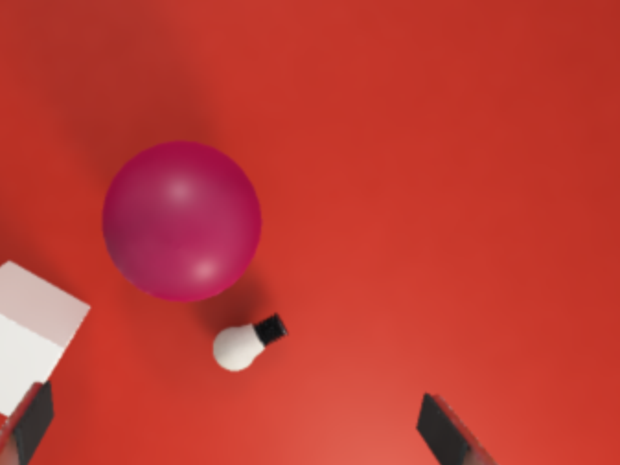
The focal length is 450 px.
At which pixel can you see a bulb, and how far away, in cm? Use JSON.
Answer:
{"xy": [247, 342], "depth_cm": 22.1}

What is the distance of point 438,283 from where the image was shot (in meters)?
0.26

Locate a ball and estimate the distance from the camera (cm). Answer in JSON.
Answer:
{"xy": [181, 221], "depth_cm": 15.3}

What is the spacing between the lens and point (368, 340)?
256mm

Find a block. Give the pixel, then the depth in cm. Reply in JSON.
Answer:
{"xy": [6, 337], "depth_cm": 16.7}

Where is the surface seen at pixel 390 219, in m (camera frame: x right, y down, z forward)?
(0.036, -0.004, 0.240)

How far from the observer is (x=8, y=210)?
0.650 ft

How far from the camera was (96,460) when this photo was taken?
0.24 meters

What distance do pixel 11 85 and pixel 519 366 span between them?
300 mm

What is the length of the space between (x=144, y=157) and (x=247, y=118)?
0.06m

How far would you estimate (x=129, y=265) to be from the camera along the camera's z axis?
0.16 metres

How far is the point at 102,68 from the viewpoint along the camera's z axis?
0.20m

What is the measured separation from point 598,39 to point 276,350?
20.1cm

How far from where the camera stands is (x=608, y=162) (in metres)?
0.26

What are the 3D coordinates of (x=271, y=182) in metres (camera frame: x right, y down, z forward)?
(-0.022, -0.023, 0.223)

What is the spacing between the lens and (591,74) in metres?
0.24
